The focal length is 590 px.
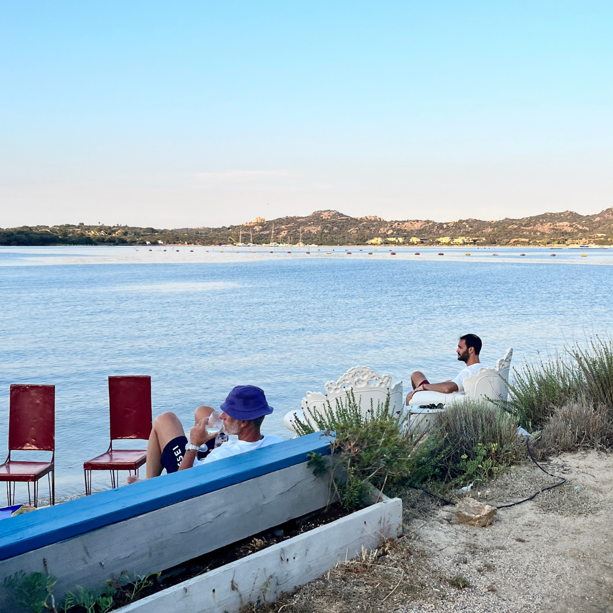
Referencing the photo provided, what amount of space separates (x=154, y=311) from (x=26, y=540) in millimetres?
24875

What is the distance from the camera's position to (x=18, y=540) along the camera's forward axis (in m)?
2.08

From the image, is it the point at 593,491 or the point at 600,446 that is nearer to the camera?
the point at 593,491

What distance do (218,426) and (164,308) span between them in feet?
81.4

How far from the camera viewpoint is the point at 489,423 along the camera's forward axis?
183 inches

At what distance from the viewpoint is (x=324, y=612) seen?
262 centimetres

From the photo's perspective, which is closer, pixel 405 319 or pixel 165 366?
pixel 165 366

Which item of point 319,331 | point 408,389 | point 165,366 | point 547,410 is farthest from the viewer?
point 319,331

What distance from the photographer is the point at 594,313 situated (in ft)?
78.9

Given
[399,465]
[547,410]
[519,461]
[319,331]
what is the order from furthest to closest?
[319,331]
[547,410]
[519,461]
[399,465]

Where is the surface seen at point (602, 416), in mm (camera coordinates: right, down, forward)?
(2479, 922, 4969)

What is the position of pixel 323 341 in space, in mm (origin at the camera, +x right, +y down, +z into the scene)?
(500, 1022, 17328)

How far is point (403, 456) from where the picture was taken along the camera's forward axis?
11.5 feet

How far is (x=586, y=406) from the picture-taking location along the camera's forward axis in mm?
5031

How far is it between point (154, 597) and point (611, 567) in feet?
7.48

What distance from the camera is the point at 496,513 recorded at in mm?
3676

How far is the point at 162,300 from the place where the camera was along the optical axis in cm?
3203

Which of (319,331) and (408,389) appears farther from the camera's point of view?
(319,331)

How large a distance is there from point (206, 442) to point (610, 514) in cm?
253

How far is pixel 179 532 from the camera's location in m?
2.58

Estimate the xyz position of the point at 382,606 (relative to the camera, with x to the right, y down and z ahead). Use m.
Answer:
(0.34, 1.35, 2.68)

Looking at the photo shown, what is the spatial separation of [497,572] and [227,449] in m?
1.57

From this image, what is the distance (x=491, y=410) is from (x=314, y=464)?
7.37ft
